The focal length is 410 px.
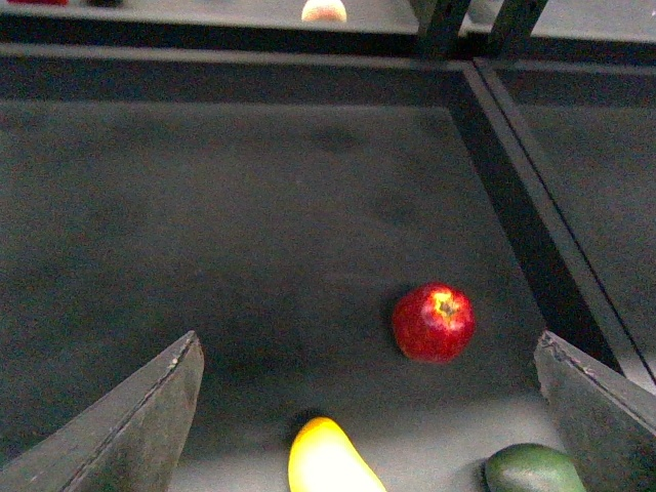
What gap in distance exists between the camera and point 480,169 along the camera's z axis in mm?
579

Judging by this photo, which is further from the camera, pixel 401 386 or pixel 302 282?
pixel 302 282

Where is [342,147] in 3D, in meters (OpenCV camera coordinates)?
(0.021, -0.149, 0.583)

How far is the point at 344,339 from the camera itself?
0.420 m

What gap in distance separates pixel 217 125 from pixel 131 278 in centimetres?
25.9

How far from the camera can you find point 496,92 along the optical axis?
597 mm

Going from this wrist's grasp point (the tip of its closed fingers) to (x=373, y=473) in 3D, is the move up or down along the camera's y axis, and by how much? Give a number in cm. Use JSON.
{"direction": "down", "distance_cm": 17.1}

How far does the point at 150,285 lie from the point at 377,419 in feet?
0.886

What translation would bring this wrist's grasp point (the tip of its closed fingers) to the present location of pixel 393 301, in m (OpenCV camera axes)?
(0.063, 0.034, 0.351)

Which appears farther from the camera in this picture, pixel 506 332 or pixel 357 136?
pixel 357 136

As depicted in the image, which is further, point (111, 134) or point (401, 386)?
point (111, 134)

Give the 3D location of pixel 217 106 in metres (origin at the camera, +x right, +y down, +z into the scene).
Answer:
(-0.164, -0.215, 0.603)

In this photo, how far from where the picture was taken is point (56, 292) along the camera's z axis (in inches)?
16.42

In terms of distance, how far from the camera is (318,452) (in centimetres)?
32.1

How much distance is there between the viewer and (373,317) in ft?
1.436

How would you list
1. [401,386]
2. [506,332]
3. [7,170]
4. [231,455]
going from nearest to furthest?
[231,455] → [401,386] → [506,332] → [7,170]

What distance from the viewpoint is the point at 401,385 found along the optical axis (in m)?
0.398

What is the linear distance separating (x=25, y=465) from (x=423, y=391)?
0.379 m

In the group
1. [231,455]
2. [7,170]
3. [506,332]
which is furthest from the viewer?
[7,170]

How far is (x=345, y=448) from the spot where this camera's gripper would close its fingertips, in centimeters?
26.6

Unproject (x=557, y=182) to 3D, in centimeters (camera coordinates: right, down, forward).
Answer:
(28.5, -8.5, 50.5)

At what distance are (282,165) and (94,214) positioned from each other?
0.237 meters

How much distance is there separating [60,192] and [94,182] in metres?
0.038

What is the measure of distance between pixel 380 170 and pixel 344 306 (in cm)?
21.9

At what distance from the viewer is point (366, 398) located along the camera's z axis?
389mm

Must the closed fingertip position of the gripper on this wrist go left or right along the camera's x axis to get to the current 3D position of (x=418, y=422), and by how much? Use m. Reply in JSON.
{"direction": "right", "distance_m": 0.077}

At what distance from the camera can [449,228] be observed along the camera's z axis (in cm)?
52.3
